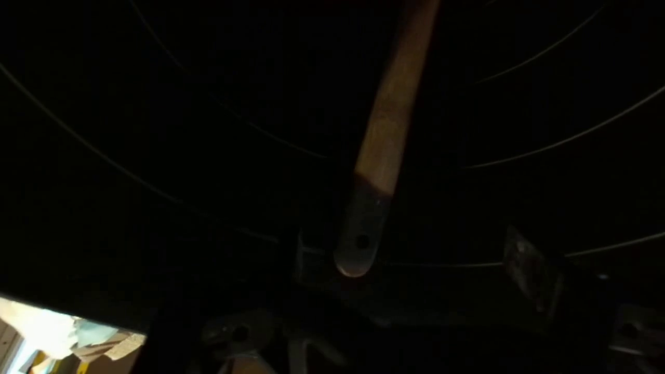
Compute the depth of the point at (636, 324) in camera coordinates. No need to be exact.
4in
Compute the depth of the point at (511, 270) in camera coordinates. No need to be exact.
6in
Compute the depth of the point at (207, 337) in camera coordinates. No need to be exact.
4in
